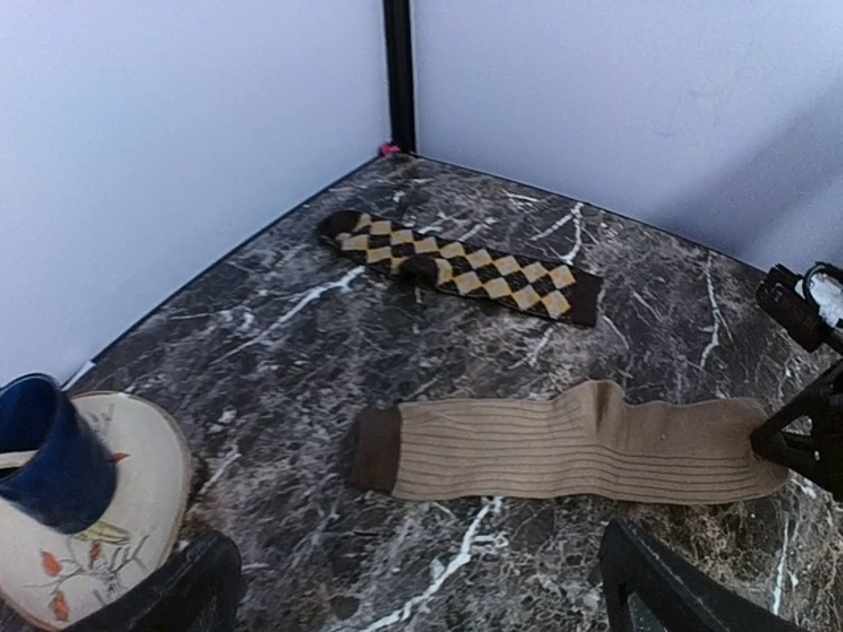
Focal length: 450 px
Input: A laser rangefinder at the camera fires one pulse that strikes both the blue cup and the brown-and-cream checkered sock at column 555, row 290. Does the reflection off the blue cup come back later?
Output: no
Input: If this image loads line by line from the bottom up, which of the tan sock at column 584, row 441 or the brown-and-cream checkered sock at column 555, row 290 appears on screen first?
Output: the tan sock
Input: To widen the gap between the tan sock at column 584, row 441 and the blue cup by moving only the blue cup, should it be shoved left or right in the image?
Output: left
Input: For someone behind the camera facing the same way, is the tan sock at column 584, row 441 on their right-hand side?
Output: yes
Input: The gripper is over the brown-and-cream checkered sock at column 555, row 290 and must go to the blue cup. Which way across the image should it move, right or left?
Output: left
